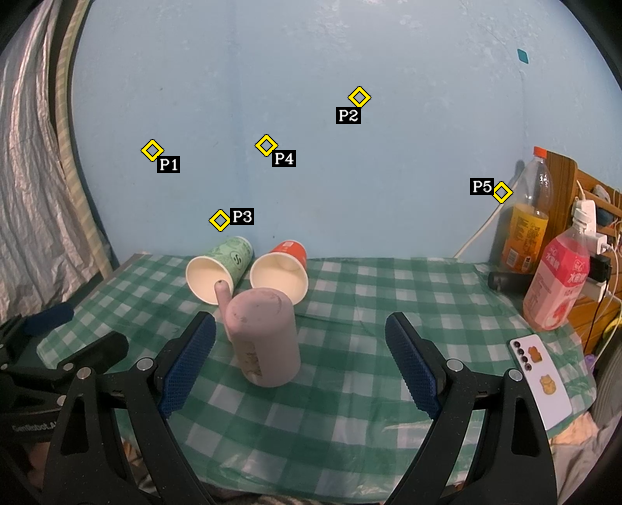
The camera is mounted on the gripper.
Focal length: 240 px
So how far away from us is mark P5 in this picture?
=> 34.5 cm
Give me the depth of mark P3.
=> 47.9 cm
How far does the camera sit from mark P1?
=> 41.9 cm
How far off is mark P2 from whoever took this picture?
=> 32.6 cm
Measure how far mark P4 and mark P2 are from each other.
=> 18.2 cm
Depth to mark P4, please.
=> 39.2 cm
